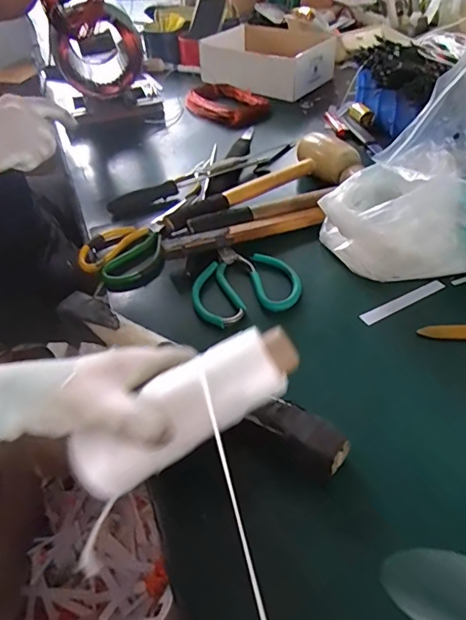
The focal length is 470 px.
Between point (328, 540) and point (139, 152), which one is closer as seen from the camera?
point (328, 540)

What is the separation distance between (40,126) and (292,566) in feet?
1.885

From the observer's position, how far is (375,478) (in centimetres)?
38.1

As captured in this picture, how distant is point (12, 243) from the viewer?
2.803 feet

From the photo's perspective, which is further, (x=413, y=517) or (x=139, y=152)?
(x=139, y=152)

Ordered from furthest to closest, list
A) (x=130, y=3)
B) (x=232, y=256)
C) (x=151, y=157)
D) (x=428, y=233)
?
1. (x=130, y=3)
2. (x=151, y=157)
3. (x=232, y=256)
4. (x=428, y=233)

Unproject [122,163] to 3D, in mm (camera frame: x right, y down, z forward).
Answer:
(-202, -268, 858)

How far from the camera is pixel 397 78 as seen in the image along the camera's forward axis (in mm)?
697

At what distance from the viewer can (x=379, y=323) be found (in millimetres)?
494

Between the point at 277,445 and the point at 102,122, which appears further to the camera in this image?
the point at 102,122

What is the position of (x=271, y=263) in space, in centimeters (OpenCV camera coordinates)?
(4.6, -5.6, 55.9)

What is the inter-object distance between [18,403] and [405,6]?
44.60 inches

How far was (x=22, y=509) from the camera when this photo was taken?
83.7 cm

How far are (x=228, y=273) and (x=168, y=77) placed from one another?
2.469 ft

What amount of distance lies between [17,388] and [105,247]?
32.2cm

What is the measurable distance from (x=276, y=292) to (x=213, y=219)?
146mm

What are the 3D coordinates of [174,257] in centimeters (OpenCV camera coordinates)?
(-7.1, -6.3, 56.9)

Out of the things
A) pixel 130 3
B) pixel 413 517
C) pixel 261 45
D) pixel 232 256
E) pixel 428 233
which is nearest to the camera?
pixel 413 517

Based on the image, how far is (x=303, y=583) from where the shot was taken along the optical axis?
0.353m

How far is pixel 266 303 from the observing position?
1.648ft

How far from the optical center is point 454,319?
1.602 feet

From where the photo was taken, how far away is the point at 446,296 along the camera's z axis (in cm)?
51.3

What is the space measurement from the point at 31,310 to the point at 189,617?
748 mm
